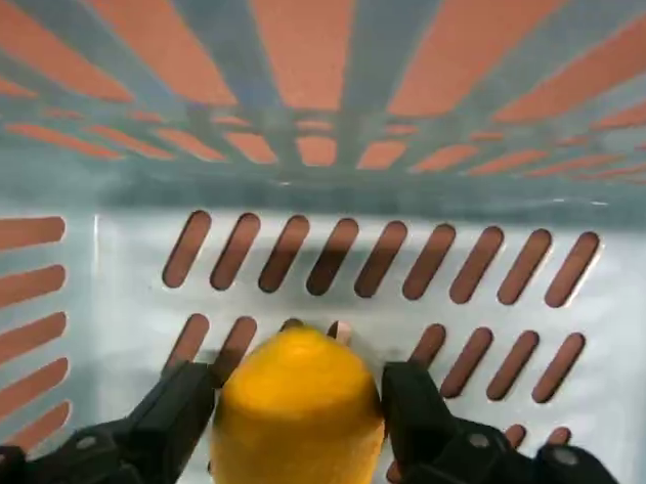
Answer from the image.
range to the small round yellow fruit @ <297, 432> = 11.8 cm
range to the surface at <572, 246> = 17.6 cm
range to the surface at <157, 237> = 17.7 cm
range to the surface at <177, 166> = 16.4 cm
range to the surface at <627, 163> = 11.0 cm
range to the surface at <532, 270> = 17.7 cm
distance camera to the surface at <626, 382> = 18.2 cm
depth at the surface at <542, 303> = 17.9 cm
